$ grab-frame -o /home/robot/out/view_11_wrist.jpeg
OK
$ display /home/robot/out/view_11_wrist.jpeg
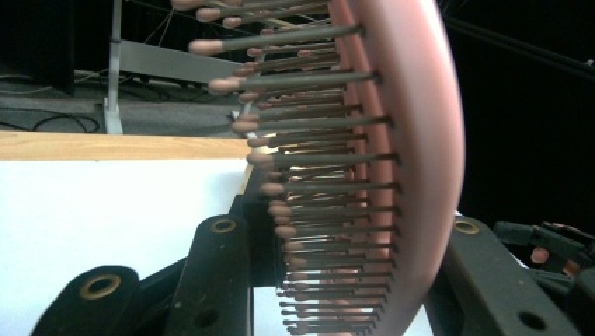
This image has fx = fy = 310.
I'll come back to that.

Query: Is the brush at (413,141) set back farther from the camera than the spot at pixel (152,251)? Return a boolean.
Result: false
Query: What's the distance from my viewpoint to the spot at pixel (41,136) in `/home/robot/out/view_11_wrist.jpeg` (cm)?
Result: 40.6 centimeters
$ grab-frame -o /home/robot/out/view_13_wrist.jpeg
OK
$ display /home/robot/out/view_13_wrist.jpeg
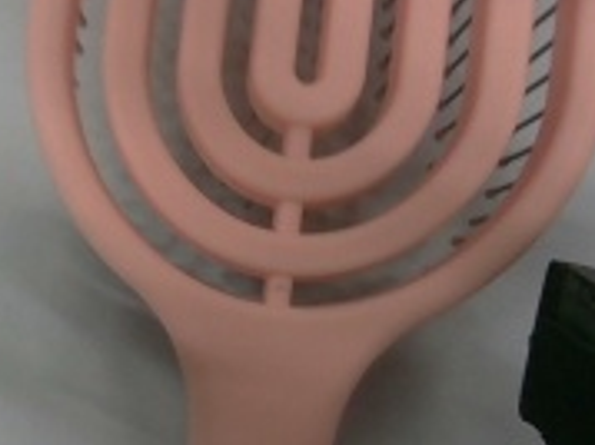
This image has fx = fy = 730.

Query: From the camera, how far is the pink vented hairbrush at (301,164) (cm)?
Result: 9.5 centimeters
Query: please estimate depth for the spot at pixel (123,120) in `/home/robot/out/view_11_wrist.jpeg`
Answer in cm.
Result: 158.1 centimeters
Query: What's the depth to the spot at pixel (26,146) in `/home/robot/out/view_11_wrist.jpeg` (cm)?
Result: 38.0 centimeters
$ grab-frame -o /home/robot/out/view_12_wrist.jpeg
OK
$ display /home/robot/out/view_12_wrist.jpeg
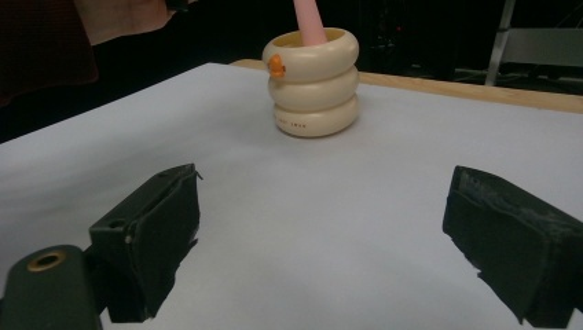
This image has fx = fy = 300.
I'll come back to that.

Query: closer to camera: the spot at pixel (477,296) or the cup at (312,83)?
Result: the spot at pixel (477,296)
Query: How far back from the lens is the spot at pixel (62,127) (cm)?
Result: 48.0 centimeters
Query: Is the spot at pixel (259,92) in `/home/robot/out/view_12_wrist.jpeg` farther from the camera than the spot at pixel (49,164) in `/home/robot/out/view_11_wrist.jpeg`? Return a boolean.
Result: true
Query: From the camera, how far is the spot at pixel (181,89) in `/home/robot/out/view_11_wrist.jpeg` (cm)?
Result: 214.5 centimeters
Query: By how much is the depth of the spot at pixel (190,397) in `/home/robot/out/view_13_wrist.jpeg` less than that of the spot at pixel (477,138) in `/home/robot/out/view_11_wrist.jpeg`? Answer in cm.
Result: 107.5 centimeters
